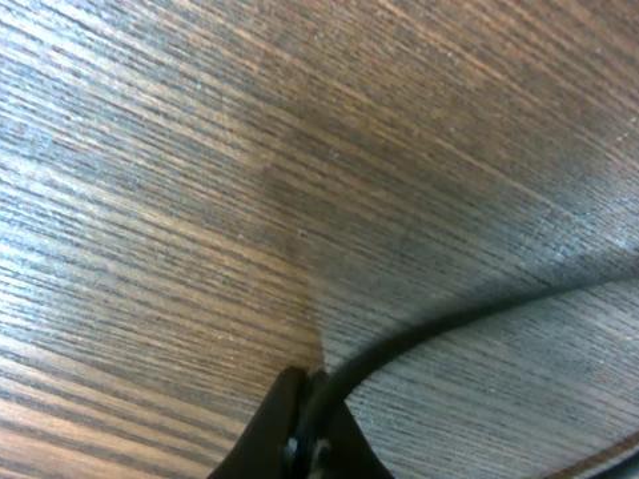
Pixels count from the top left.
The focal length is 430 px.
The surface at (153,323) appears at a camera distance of 87mm.
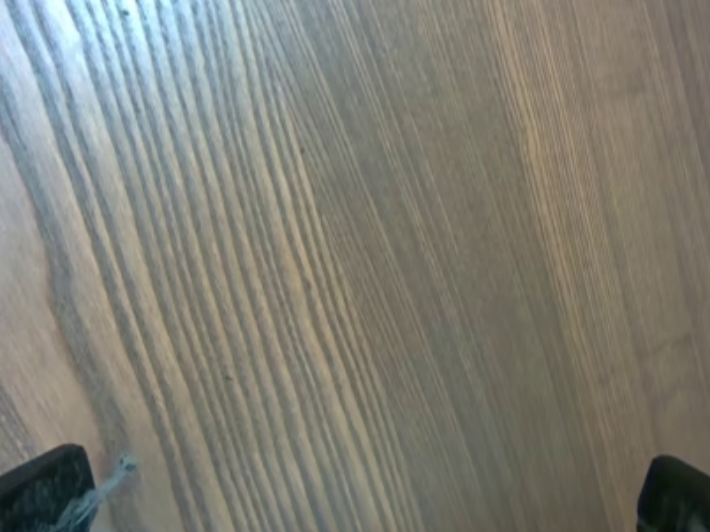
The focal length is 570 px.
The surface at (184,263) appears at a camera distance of 255mm.
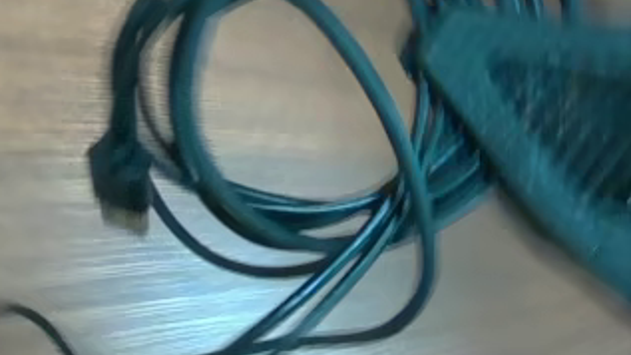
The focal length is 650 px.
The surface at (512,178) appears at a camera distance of 159mm.
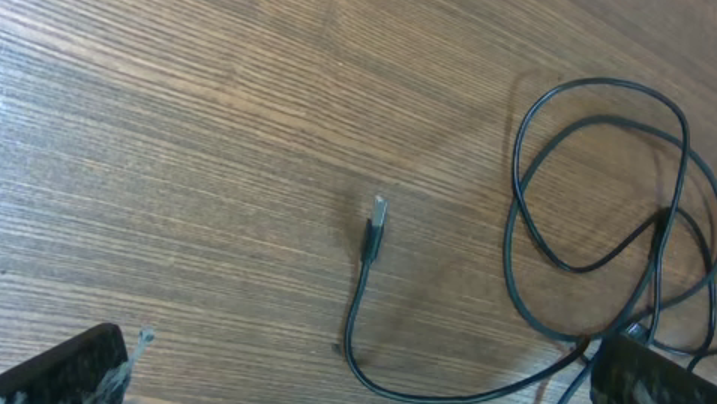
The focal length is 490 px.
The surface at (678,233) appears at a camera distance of 337mm.
